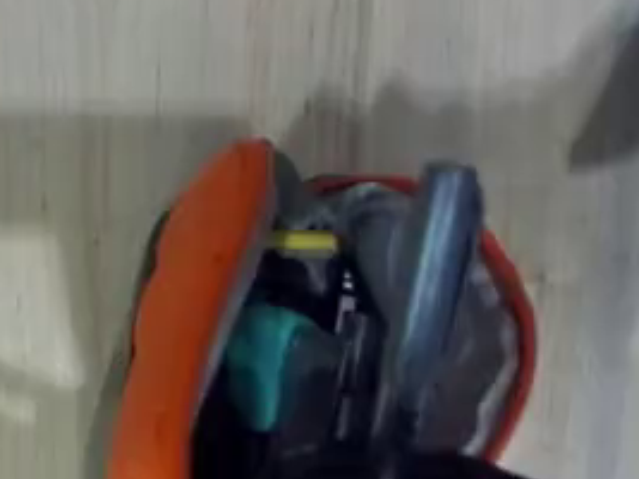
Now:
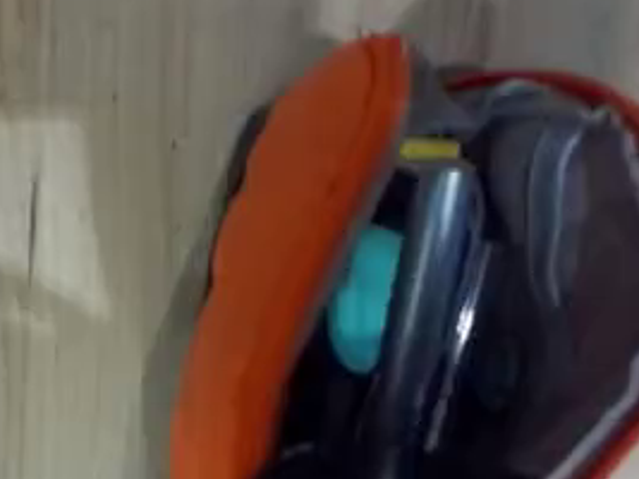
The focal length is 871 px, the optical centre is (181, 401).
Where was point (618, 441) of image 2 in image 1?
hidden
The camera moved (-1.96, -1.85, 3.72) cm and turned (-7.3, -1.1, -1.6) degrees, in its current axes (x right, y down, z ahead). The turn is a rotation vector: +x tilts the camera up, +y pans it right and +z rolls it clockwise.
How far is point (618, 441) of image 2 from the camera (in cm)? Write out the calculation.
Same point in image 1: hidden, so can't triangulate
Depth by eye ≈ 21.7 cm
